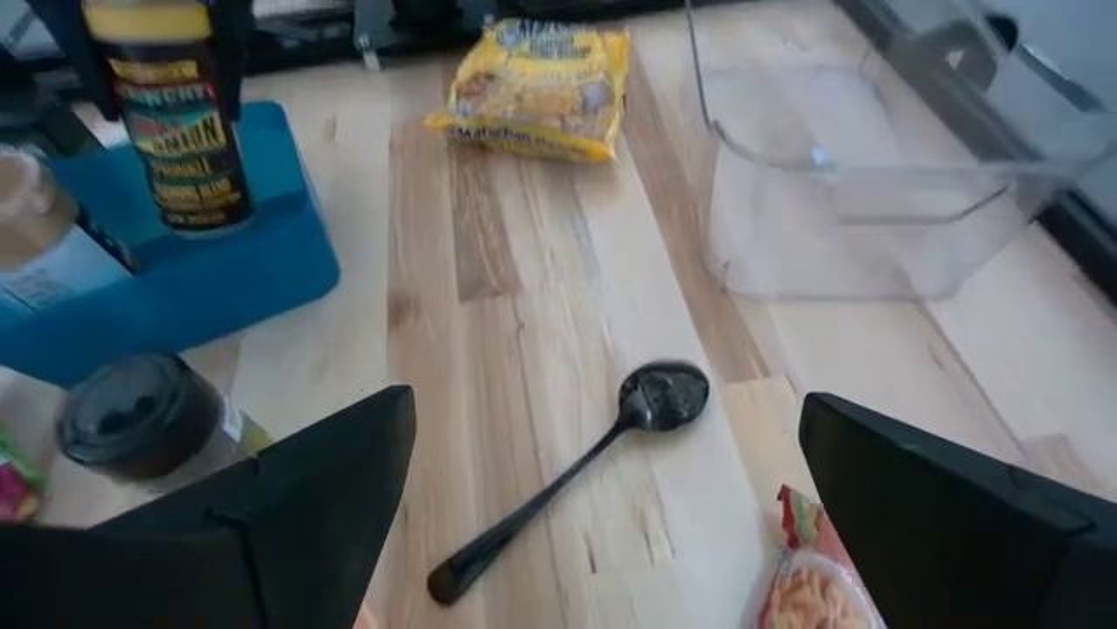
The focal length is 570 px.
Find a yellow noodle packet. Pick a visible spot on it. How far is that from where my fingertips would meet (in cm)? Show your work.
Where the fingertips would meet: pixel (613, 414), depth ≈ 10.9 cm
Yellow noodle packet: pixel (536, 89), depth ≈ 38.7 cm
Forward = object depth − fingertip depth = 38.7 − 10.9 = 27.8 cm
Right of the fingertips ≈ -2.6 cm
Down from the fingertips ≈ -17.4 cm
Straight-line distance = √(forward² + right² + down²) = √(27.8² + (-2.6)² + (-17.4)²) = 32.9 cm
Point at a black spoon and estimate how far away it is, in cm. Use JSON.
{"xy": [665, 390], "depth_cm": 29.4}
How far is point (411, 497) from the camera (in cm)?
27.6
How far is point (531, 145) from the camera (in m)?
0.395
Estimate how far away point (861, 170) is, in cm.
23.9
